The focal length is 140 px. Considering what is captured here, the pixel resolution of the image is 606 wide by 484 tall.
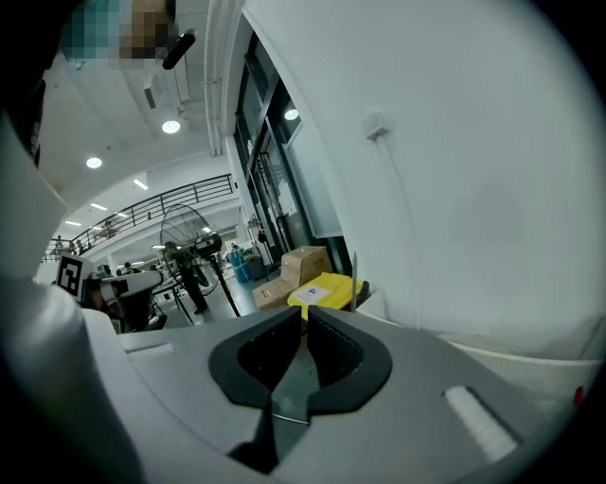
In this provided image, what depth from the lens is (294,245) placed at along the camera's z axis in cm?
236.1

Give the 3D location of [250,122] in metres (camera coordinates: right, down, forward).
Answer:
(-1.153, -2.525, 2.476)

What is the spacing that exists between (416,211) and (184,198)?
17.863 feet

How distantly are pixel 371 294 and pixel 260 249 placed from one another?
3.24 metres

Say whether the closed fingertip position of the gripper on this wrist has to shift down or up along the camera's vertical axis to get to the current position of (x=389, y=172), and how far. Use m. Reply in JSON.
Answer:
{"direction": "up", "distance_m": 0.306}

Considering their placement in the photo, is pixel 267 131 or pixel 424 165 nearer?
pixel 424 165

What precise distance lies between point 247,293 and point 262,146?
8.799ft

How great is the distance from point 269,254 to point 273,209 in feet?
4.57

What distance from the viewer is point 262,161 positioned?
7.378 feet

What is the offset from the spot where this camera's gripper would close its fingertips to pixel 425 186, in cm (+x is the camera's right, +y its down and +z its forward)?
(40.9, -22.7, 26.8)

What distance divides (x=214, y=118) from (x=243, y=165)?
1.58 m

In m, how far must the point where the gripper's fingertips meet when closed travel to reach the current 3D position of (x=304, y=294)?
0.75

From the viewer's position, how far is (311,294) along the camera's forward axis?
77.8cm

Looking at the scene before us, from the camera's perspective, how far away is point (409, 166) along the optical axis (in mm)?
395

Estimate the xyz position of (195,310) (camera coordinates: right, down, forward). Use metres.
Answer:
(-2.281, 1.504, 2.409)

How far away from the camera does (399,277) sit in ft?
1.88

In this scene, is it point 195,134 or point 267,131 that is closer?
point 267,131

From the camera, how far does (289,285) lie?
1.20m

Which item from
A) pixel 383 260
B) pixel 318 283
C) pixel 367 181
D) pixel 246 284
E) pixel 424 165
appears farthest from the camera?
pixel 246 284

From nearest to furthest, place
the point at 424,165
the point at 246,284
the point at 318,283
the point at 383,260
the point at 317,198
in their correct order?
the point at 424,165
the point at 383,260
the point at 318,283
the point at 317,198
the point at 246,284

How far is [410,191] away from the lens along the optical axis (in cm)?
42.6

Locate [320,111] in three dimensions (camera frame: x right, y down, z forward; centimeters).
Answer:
(8.6, -66.8, 59.5)

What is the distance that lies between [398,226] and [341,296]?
42.8cm

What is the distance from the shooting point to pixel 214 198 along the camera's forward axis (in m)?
4.06

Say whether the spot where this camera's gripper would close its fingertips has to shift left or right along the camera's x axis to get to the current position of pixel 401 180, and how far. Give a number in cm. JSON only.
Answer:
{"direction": "right", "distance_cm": 35.8}

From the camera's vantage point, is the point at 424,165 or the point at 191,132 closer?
the point at 424,165

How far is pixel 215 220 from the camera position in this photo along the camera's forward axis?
4528 millimetres
